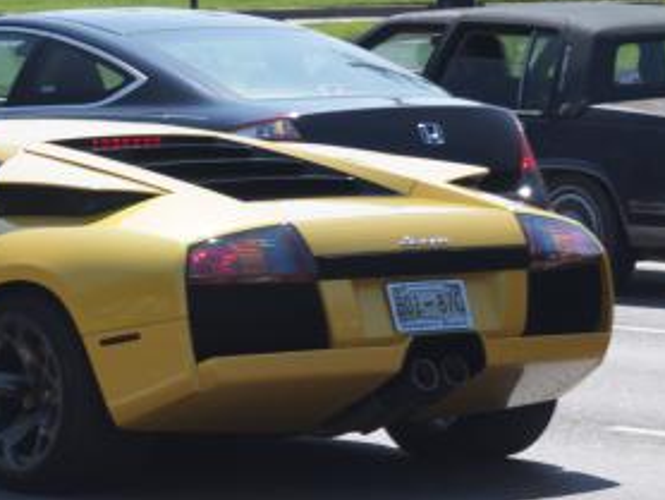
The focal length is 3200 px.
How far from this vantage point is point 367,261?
10320 mm

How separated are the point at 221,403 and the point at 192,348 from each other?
0.25m

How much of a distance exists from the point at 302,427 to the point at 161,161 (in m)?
1.16

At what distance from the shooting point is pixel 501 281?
1066 centimetres

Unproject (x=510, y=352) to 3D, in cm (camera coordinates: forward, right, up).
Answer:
(1065, 59, -34)

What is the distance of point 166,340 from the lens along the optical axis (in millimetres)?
10032

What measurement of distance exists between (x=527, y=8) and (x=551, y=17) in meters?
0.42

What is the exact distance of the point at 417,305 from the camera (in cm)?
1042

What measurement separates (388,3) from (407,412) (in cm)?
3296

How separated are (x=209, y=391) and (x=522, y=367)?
122 centimetres

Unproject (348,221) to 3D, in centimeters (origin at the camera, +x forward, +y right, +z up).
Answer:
(1038, 5, 9)

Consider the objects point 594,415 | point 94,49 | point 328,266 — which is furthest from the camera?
point 94,49

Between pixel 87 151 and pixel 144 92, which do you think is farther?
pixel 144 92

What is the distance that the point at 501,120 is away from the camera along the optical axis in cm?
1483

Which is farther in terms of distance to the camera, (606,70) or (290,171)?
(606,70)

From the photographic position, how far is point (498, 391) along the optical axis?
10821 millimetres

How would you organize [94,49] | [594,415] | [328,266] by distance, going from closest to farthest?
[328,266], [594,415], [94,49]

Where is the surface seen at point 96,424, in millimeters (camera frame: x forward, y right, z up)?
(10251, -756, -561)

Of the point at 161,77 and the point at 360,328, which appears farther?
the point at 161,77

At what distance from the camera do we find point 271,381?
1012 cm

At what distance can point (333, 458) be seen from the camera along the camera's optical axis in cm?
1162

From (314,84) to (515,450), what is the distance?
392 cm

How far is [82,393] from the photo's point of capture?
10.2 meters
